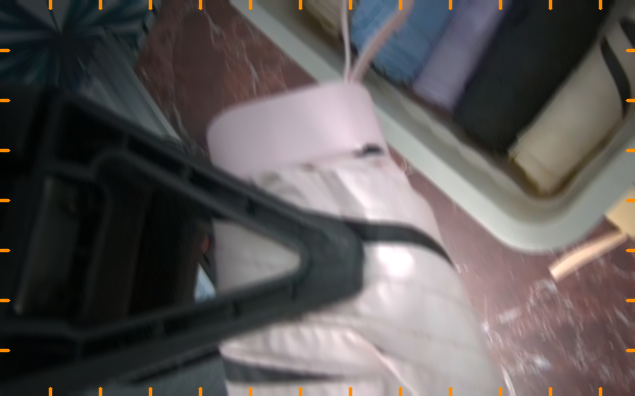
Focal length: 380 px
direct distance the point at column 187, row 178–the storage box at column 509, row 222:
15.5 cm
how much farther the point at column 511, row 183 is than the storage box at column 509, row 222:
8.7 cm
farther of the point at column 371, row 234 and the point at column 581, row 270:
the point at column 581, row 270
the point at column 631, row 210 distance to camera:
23.9 cm
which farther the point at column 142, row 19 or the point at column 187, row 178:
the point at column 142, row 19
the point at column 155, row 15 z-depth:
58.0 cm
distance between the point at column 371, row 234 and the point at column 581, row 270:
27.9 cm
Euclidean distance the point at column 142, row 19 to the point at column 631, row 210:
69.6 cm
